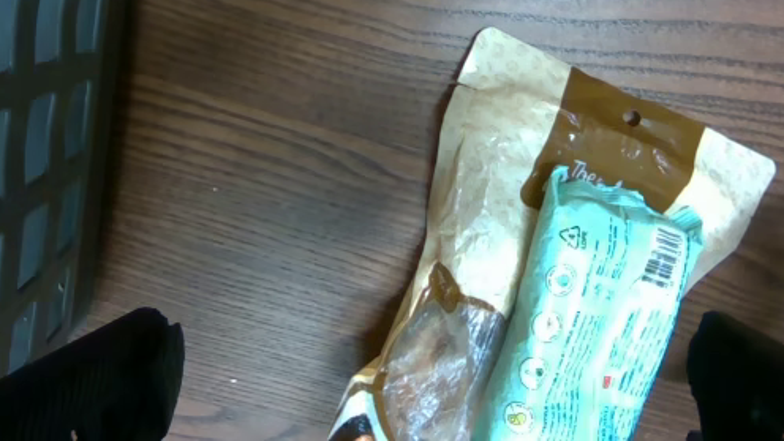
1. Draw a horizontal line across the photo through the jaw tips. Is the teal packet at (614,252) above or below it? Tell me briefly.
In the photo, the teal packet at (614,252) is above the jaw tips.
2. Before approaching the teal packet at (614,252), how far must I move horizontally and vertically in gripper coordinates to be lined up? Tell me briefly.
The gripper should go 7.7 cm right and 4.9 cm down.
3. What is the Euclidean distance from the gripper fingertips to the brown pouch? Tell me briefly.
13.5 cm, roughly.
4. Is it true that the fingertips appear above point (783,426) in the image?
Yes.
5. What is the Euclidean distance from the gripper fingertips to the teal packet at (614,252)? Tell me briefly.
13.0 cm, roughly.
